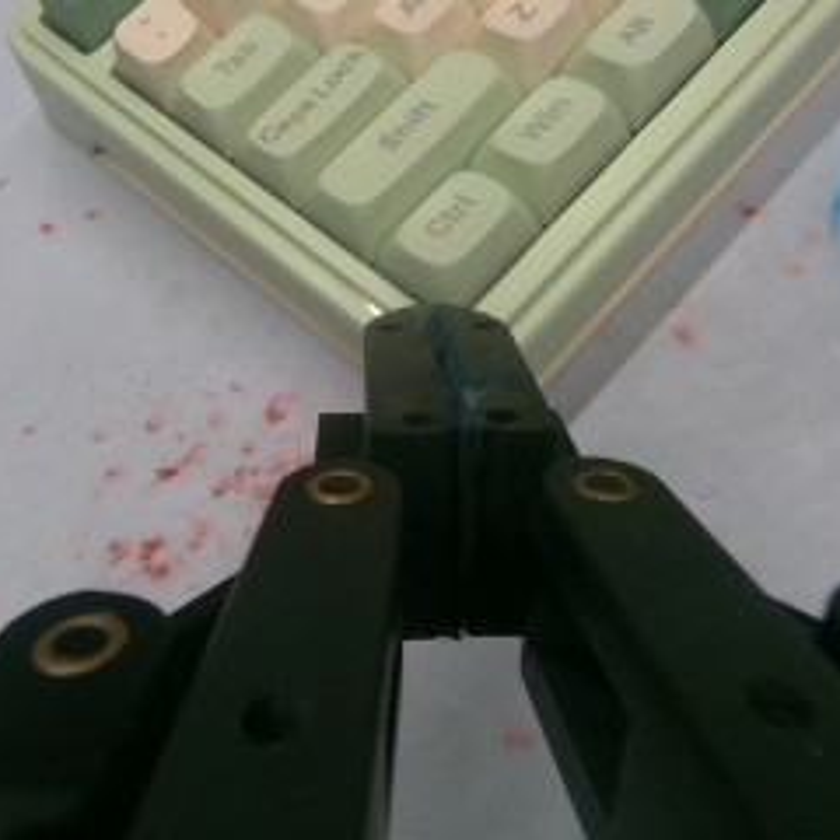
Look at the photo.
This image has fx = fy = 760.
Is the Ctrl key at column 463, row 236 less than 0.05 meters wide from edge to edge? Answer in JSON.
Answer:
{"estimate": true}
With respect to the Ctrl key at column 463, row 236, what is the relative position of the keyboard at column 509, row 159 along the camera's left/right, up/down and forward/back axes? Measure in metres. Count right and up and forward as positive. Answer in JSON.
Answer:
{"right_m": 0.008, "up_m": 0.014, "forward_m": 0.004}
